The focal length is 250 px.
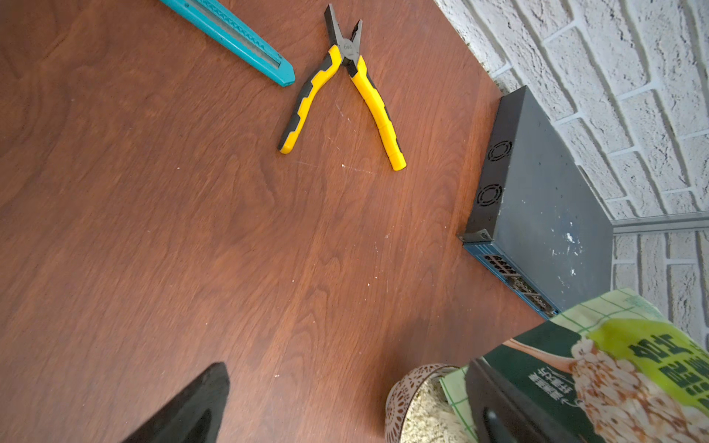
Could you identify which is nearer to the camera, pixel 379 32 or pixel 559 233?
pixel 379 32

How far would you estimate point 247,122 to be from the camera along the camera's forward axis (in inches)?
8.62

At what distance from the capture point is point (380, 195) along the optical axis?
0.290 metres

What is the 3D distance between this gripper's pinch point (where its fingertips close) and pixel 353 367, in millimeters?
177

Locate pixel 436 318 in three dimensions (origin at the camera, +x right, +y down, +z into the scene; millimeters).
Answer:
(112, 108, 319)

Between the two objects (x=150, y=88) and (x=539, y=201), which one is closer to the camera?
(x=150, y=88)

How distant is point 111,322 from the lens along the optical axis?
0.164 metres

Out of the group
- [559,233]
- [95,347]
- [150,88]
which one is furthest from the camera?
[559,233]

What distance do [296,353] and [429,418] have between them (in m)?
0.127

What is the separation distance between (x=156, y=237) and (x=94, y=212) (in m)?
0.037

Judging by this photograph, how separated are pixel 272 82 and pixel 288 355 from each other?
236mm

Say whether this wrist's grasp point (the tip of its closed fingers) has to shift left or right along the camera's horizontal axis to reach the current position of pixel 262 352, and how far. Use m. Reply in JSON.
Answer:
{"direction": "left", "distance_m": 0.073}

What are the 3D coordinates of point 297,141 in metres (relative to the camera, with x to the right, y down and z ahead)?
(-0.051, -0.079, 0.242)

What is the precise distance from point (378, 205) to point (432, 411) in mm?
193

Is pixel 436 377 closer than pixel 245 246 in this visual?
No

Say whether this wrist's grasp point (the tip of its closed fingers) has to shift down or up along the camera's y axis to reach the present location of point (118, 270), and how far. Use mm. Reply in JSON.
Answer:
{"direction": "up", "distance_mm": 24}

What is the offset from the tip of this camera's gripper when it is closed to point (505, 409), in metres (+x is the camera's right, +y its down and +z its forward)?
(0.045, -0.001, -0.024)

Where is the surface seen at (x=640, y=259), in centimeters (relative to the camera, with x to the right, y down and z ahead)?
(74.8, 7.3, 63.5)

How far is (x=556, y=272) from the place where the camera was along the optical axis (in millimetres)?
407

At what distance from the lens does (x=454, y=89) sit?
0.388 meters

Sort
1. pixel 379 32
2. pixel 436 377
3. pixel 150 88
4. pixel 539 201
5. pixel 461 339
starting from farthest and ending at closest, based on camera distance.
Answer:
pixel 539 201 > pixel 461 339 > pixel 379 32 > pixel 436 377 > pixel 150 88

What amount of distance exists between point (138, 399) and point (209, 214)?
126 millimetres

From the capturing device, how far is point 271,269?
8.63 inches

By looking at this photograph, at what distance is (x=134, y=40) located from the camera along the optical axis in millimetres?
183

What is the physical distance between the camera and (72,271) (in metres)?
0.156

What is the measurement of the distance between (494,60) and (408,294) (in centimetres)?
43.5

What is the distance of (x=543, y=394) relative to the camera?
0.180 m
